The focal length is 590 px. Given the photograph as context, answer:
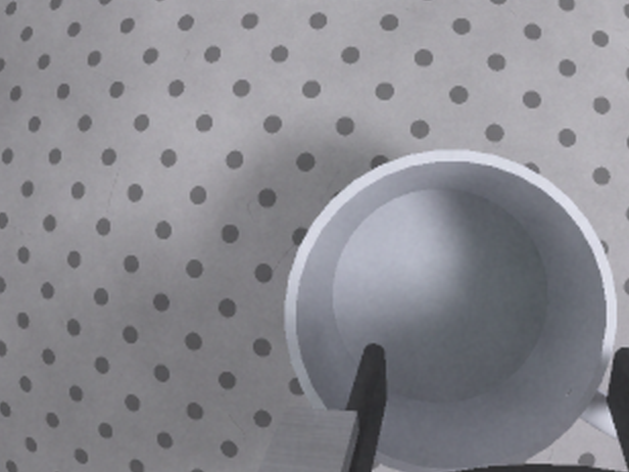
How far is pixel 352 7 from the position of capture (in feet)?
0.762

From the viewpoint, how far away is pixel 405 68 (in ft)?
0.748

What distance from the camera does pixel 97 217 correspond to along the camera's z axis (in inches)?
9.81

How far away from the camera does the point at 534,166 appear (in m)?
0.218

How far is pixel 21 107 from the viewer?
25.8cm

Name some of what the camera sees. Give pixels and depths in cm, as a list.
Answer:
- mug [456, 309]: 21.9 cm

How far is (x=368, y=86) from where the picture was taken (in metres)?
0.230

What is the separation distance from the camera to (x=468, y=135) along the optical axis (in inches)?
8.78

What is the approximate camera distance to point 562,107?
217 millimetres
